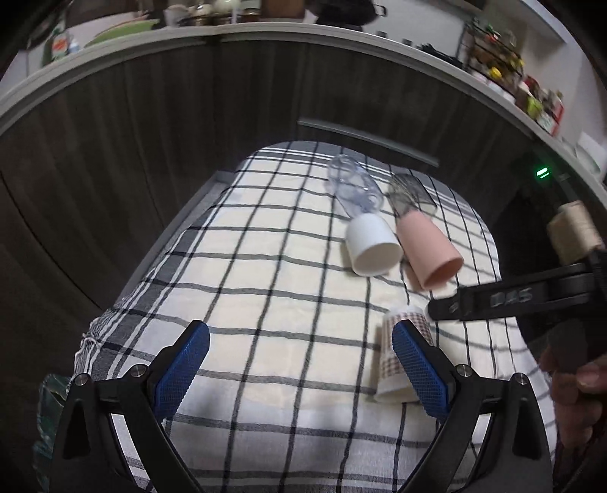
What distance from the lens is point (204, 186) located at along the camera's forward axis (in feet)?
3.289

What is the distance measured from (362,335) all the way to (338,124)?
79.5 cm

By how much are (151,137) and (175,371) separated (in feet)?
2.524

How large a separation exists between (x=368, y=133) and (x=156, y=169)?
2.557ft

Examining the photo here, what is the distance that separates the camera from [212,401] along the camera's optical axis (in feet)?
0.595

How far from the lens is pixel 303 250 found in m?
0.318

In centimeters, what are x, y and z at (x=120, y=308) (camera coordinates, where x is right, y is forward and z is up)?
(-20.2, 19.9, -5.8)

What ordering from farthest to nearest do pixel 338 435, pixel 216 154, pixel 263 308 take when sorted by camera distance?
pixel 216 154, pixel 263 308, pixel 338 435

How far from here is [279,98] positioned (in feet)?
2.413

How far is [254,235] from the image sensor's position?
324mm

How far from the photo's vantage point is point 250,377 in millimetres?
206

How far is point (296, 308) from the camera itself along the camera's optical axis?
0.865ft

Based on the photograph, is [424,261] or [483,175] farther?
[483,175]

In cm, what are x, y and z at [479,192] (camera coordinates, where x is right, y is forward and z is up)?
(78.5, 77.1, 28.2)

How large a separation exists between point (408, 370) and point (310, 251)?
0.241 meters

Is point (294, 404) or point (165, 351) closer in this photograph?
point (165, 351)

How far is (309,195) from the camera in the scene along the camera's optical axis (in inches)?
15.63

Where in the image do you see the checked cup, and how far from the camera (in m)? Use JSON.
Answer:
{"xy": [390, 364], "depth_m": 0.191}
